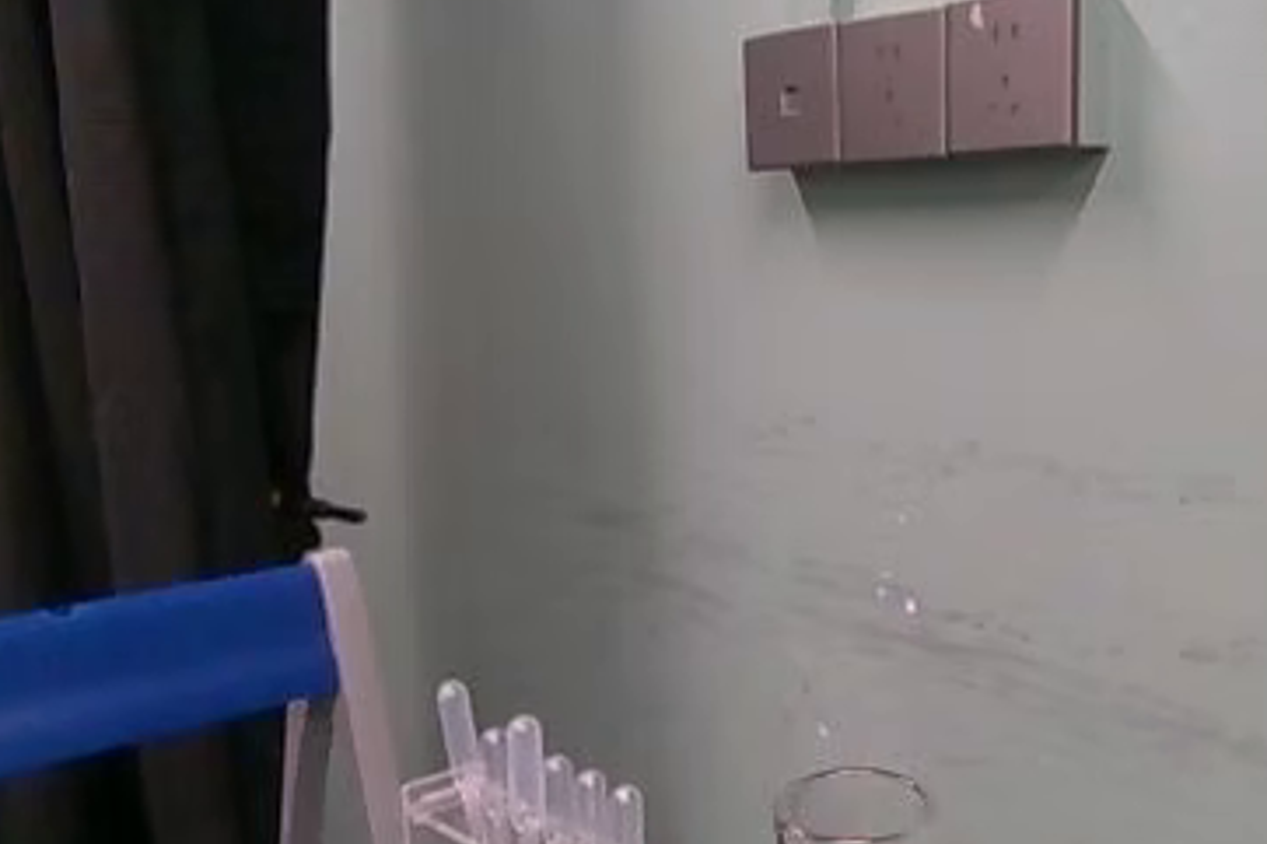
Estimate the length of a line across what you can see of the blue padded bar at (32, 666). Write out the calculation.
Actual size ~ 7.0 cm
Opposite edges: (22, 614), (52, 761)
Apparent size = sqrt((52 - 22)**2 + (761 - 614)**2) = 150 px
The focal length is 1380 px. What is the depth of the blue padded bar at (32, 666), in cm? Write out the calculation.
Distance from the camera = focal length * actual size / apparent size = 1380 * 7.0 / 150 = 64.4 cm
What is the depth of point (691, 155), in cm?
105.4
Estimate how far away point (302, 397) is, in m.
1.274
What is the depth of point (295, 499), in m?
1.239
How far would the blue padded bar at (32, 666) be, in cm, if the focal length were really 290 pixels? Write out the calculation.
Distance from the camera = focal length * actual size / apparent size = 290 * 7.0 / 150 = 13.5 cm
